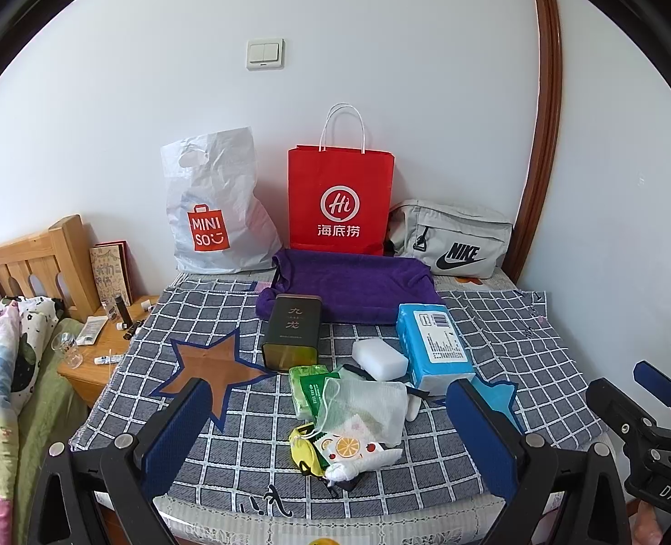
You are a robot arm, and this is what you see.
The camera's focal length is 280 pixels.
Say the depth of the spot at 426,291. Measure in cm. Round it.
About 58 cm.
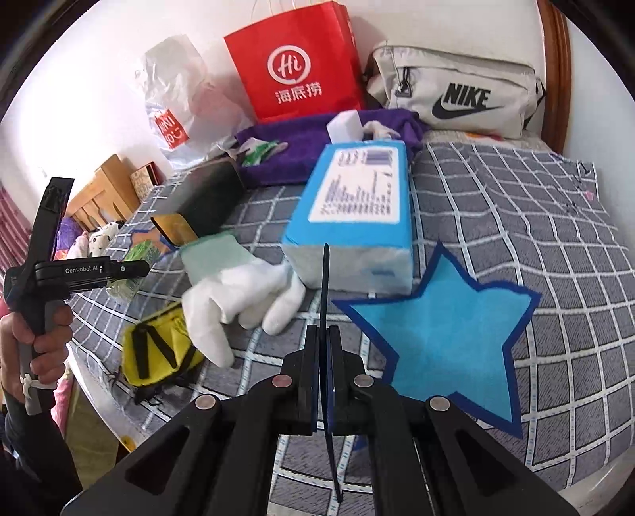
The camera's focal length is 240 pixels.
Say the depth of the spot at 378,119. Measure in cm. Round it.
About 37 cm.
